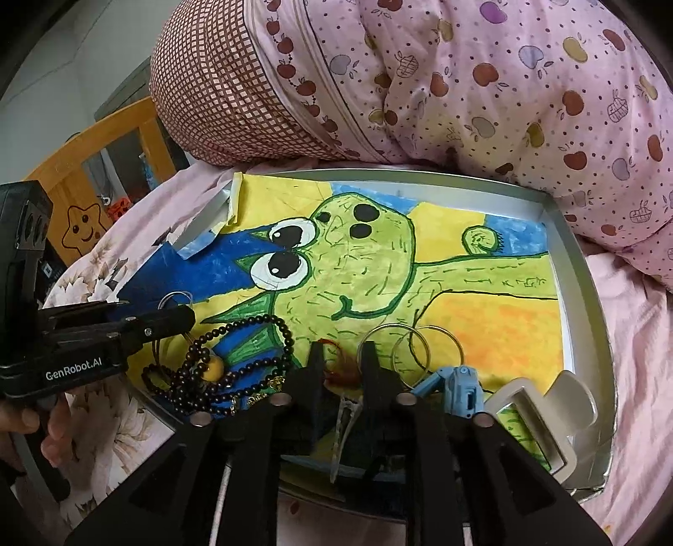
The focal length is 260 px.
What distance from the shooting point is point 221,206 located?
0.260m

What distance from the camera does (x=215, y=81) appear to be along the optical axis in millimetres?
200

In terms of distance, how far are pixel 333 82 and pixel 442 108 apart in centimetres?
9.8

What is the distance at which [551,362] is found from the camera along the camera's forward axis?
120 millimetres

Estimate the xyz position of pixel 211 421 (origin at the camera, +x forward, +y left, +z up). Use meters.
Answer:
(0.065, 0.040, -0.043)

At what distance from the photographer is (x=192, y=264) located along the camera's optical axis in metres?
0.227

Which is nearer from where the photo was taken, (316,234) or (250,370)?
(250,370)

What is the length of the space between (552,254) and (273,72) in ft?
1.000

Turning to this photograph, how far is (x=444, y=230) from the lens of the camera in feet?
0.677

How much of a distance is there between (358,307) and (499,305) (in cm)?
10.1

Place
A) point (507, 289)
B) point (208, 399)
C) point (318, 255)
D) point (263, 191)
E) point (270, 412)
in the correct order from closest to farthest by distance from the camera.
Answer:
point (270, 412) → point (208, 399) → point (507, 289) → point (318, 255) → point (263, 191)

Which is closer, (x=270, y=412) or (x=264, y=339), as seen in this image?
(x=270, y=412)

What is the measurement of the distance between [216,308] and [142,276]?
81mm

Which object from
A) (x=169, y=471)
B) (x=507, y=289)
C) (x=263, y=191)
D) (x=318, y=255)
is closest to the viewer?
(x=169, y=471)

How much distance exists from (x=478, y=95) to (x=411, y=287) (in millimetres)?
154

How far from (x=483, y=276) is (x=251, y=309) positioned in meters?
0.179

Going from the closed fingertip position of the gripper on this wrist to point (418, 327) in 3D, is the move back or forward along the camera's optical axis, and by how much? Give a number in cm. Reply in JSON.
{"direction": "forward", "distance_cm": 2.8}

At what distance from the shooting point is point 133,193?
51.97 inches

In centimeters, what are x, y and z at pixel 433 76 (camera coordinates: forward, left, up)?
(13.9, -7.2, 15.6)

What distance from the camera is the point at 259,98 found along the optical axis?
217 millimetres

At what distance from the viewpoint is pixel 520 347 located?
0.133 metres

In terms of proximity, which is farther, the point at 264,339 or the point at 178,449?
the point at 264,339

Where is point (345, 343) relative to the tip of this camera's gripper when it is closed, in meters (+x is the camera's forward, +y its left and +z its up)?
(0.031, -0.003, -0.002)

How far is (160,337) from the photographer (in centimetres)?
12.8

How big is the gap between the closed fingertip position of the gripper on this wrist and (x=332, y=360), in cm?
2.8

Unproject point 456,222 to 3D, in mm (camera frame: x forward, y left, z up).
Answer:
(210, -105, 54)

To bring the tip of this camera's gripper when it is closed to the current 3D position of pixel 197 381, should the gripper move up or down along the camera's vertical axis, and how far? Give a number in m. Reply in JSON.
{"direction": "down", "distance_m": 0.026}
